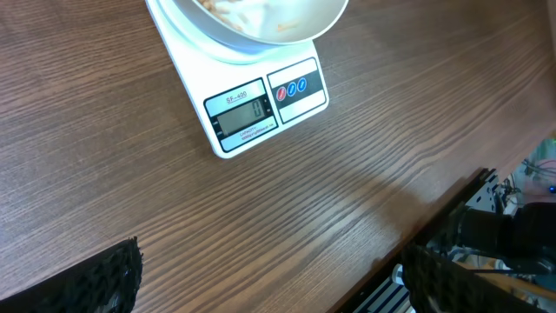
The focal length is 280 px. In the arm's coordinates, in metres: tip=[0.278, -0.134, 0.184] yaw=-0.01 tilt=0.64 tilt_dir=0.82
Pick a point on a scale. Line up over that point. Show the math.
Scale: at (257, 90)
Spot straight below the gripper: (185, 192)
Error right in the picture ≈ 0.066 m
Error up in the picture ≈ 0.101 m
Picture right, in the arm's axes = (cos(yaw), sin(yaw)) = (cos(-0.01), sin(-0.01)) = (1.000, -0.010)
Picture up, in the arm's axes = (-sin(yaw), cos(yaw)) = (0.010, 1.000)
Move = error right × picture right + error up × picture up = 0.066 × (1.000, -0.010) + 0.101 × (0.010, 1.000) = (0.067, 0.100) m
New position = tip + move = (0.278, -0.134) + (0.067, 0.100) = (0.345, -0.034) m
Length of the move = √(0.067² + 0.100²) = 0.120 m
Lined up before moving (within 0.02 m)? 0.120 ≥ 0.02, so no
